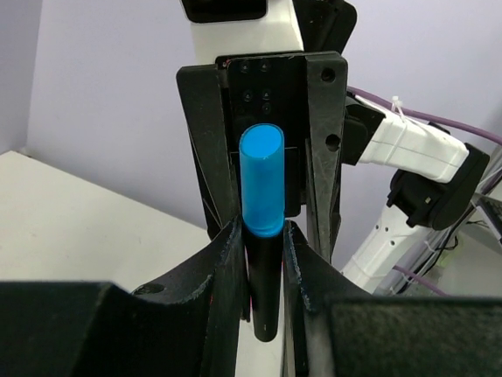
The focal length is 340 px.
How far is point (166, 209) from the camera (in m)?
0.878
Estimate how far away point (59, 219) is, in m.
0.669
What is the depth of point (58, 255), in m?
0.600
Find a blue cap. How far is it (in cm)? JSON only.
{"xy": [261, 145], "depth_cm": 11.5}
